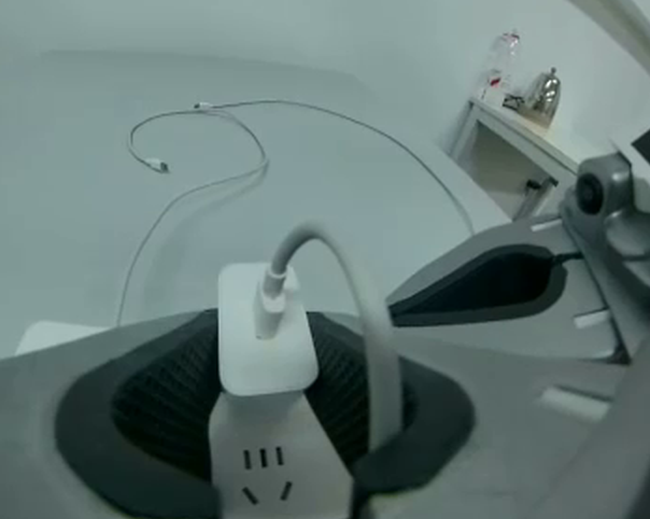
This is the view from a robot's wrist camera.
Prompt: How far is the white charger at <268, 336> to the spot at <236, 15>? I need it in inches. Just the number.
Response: 38.1

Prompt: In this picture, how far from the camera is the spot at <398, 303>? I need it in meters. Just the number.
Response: 0.143

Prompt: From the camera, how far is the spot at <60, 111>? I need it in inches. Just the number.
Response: 10.5

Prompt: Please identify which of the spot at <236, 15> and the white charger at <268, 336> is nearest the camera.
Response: white charger at <268, 336>

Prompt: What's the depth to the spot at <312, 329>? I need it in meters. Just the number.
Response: 0.107

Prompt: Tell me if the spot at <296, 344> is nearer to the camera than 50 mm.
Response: No

